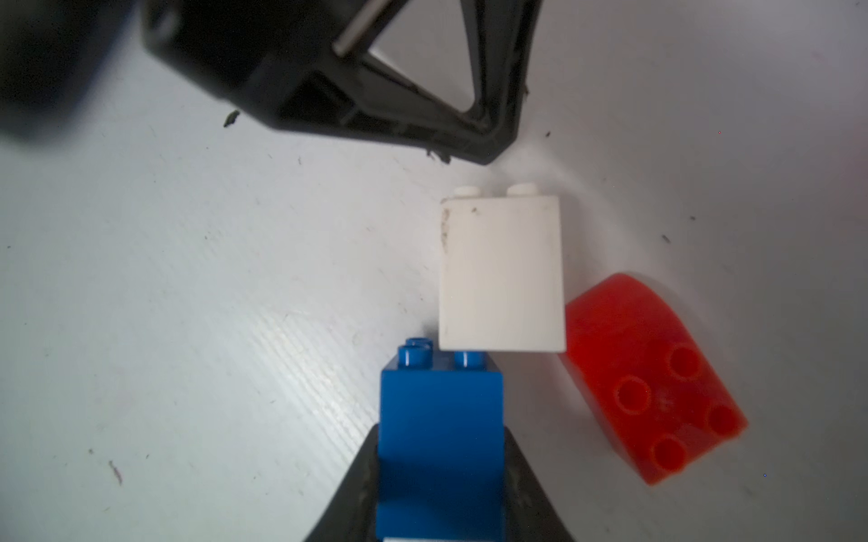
Operator: left/right + up/down from the tool axis to the white brick @ [502, 271]
Robot: Right 1.8 centimetres / up 4.9 centimetres.
Operator: The white brick @ [502, 271] — how far ahead of the fingertips along the approach axis?
Robot: Approximately 1.5 centimetres.
